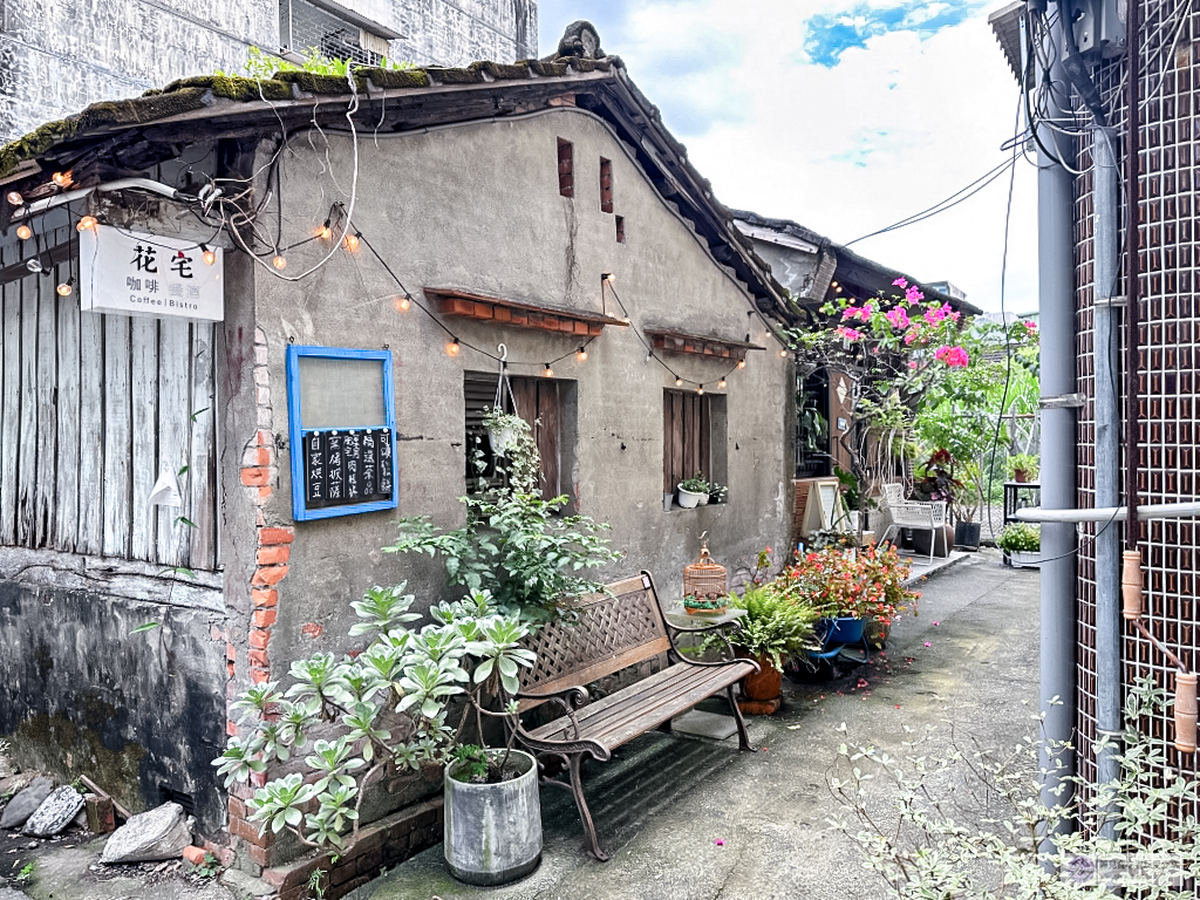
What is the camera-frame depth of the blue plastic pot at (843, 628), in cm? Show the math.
Edge pixels: (822, 621), (865, 621)
True span across the line of sight ≈ 36.9 cm
Span in the image = 865 - 822 = 43 px
Focal length ≈ 800 px
Distance from the camera = focal length · true span / span in the image = 800 · 36.9 / 43 = 686.5 cm
